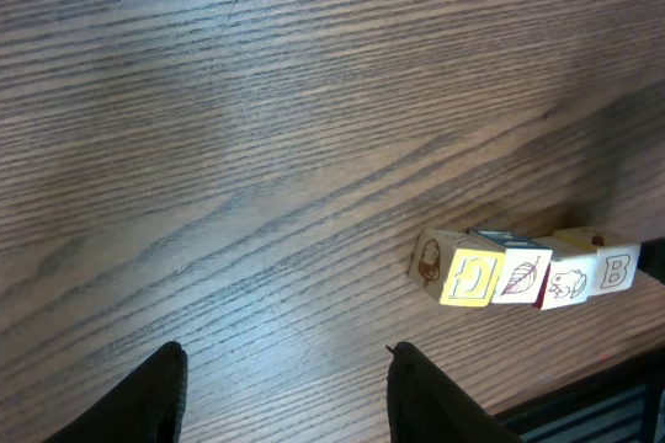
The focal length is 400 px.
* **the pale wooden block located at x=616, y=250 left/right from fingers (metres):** right by 0.181
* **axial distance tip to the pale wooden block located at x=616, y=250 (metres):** 0.115
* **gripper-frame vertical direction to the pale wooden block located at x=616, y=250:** down
